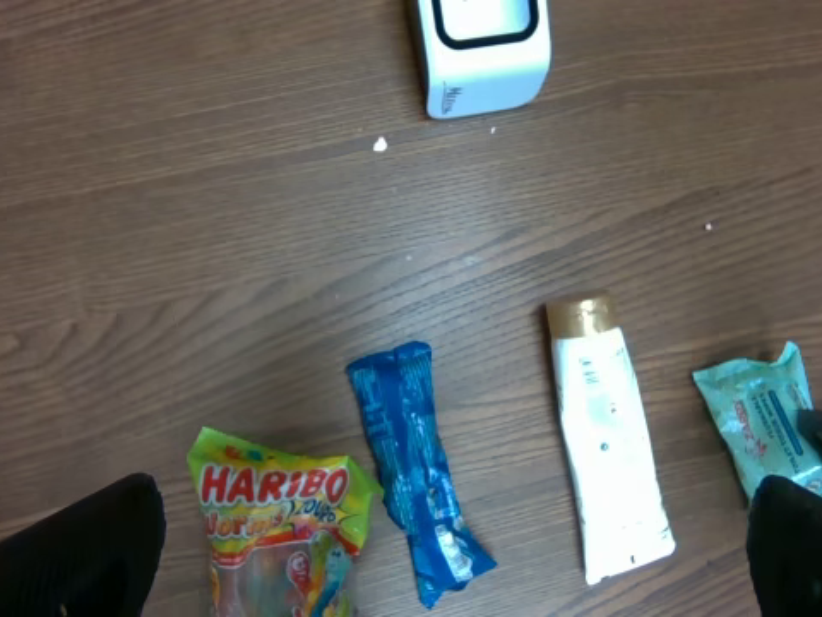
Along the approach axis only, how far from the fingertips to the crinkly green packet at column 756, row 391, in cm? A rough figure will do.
29 centimeters
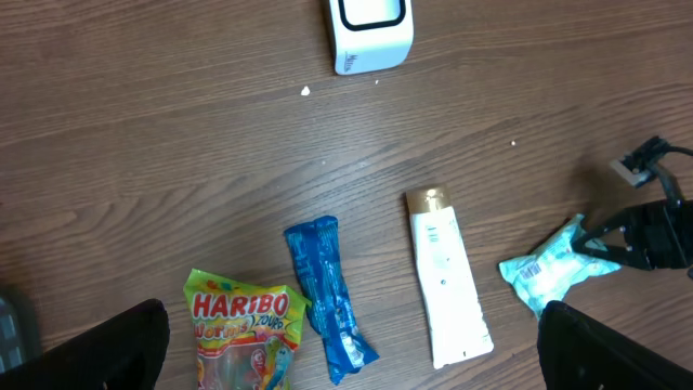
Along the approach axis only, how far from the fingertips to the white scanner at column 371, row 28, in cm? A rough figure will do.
35 centimeters
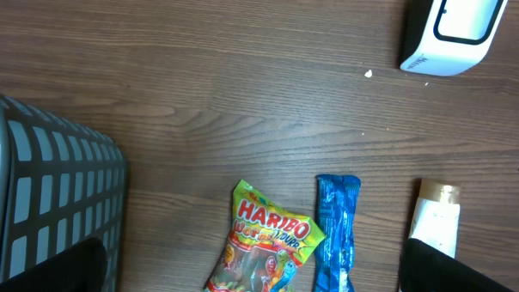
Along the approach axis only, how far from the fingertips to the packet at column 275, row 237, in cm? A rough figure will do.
22 centimeters
